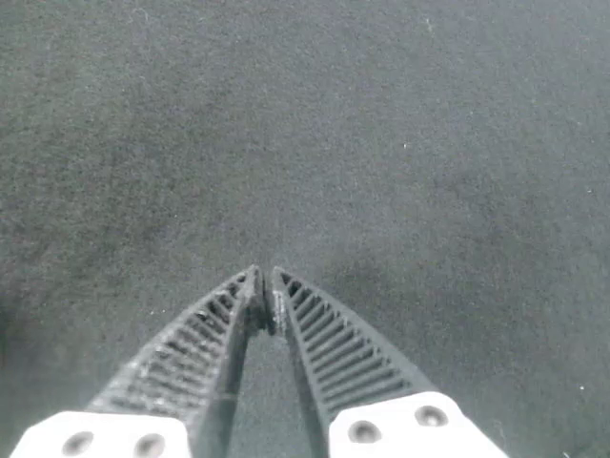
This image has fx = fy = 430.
**Tell me how far into the scene point (388,106) sits, measured from the camera. Give it in cm. Reply in plain English.**
Somewhere near 22.8 cm.

**Say which is nearer to the lens: point (202,26) or point (553,439). Reply in plain English.**
Point (553,439) is closer.

**Range to point (465,294)? Give it in cm. Reply in plain English.**
The camera is 19.3 cm from point (465,294).

**Give an estimate of the distance between point (503,23) and point (537,211). Give it in cm. Reply in plain English.**
12.5 cm

**What's the z-distance of point (503,23) from the camera? Give it in cm. Reply in plain English.**
Approximately 26.3 cm.

**How far from the camera would you say point (537,211) is? Give it in cm. Reply in plain English.**
I'd estimate 21.5 cm.

